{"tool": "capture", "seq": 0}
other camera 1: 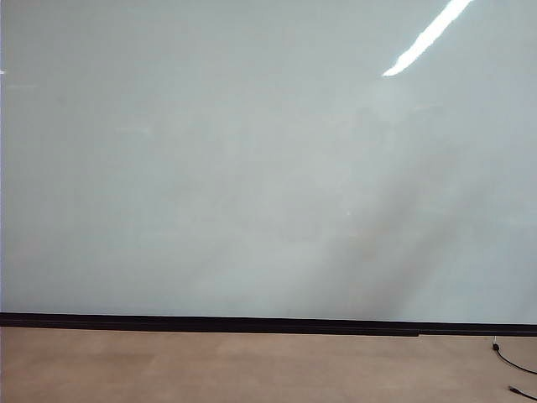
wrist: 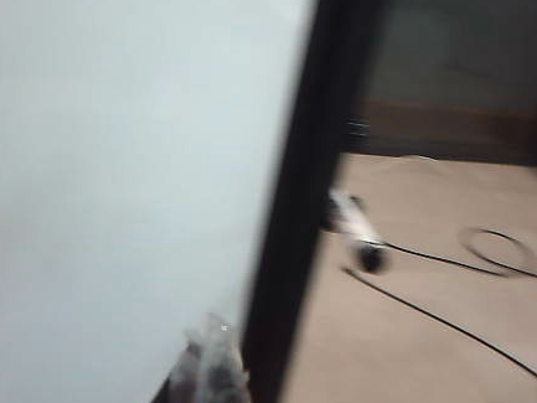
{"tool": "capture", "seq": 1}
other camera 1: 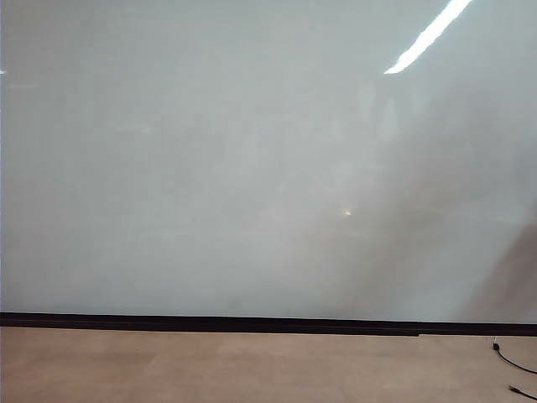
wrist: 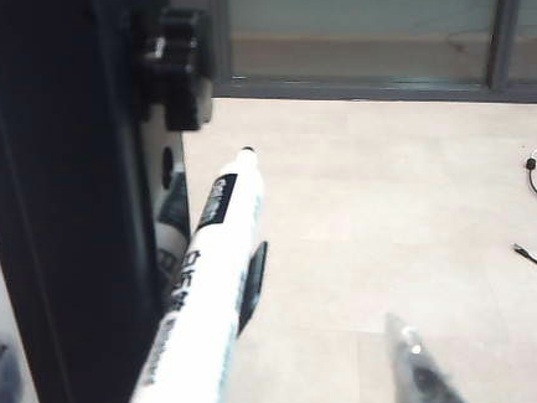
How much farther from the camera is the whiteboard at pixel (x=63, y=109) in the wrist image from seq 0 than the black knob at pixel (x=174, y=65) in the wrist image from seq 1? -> 0.194 m.
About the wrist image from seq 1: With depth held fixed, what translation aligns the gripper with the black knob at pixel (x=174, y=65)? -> Left 0.006 m, up 0.041 m.
